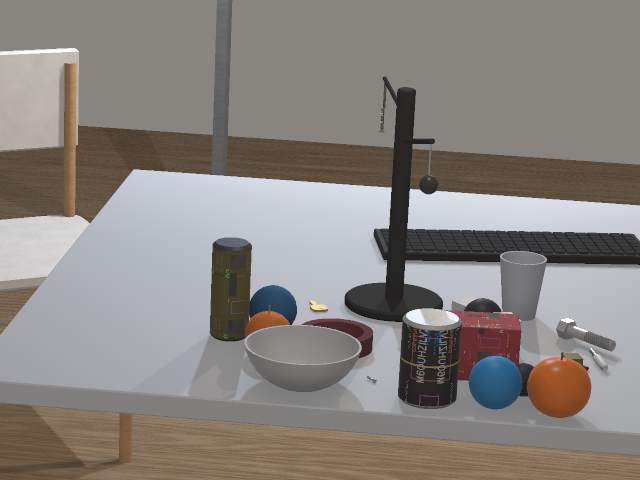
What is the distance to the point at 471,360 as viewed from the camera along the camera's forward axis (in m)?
2.419

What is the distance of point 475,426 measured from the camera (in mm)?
2299

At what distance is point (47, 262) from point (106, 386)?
5.446 feet

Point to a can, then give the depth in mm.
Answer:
(230,288), 2503 mm

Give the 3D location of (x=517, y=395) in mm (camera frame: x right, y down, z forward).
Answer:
(245, 193, 2318)

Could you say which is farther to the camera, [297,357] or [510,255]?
[510,255]

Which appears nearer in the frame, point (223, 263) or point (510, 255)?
point (223, 263)

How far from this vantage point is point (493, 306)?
2.565 m

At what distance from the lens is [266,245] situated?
296.7cm

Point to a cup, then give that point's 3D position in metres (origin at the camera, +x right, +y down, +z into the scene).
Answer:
(521, 282), at (0.286, 0.060, 2.645)

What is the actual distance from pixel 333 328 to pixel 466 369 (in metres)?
0.224

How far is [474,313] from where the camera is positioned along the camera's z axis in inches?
96.85

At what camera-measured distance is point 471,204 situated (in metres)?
3.262

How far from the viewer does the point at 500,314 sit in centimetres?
246.1

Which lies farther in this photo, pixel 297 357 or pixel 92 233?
pixel 92 233

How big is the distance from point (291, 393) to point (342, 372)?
0.072 metres

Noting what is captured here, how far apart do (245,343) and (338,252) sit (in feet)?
1.975

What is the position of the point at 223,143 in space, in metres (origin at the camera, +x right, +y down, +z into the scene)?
(-0.268, -0.268, 5.179)

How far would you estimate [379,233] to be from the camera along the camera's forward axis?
301.3cm
